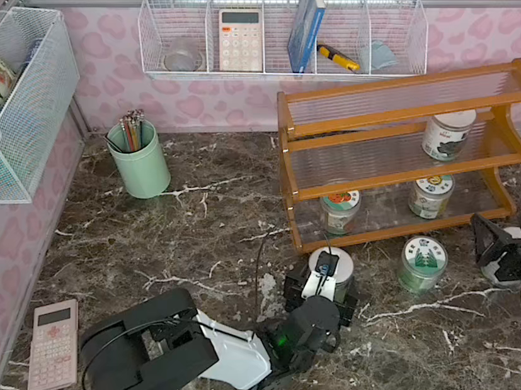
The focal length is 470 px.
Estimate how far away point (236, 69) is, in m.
0.97
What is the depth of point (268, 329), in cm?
72.3
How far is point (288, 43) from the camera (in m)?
1.02
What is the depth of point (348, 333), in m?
0.89
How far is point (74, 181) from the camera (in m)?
1.16
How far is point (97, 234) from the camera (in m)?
1.04
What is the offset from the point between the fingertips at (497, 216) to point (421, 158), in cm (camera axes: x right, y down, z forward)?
-5.8, -9.7, 22.3
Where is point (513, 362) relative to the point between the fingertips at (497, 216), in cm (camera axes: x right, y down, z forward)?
7.3, 27.4, 9.9
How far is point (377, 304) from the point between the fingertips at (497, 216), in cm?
30.2
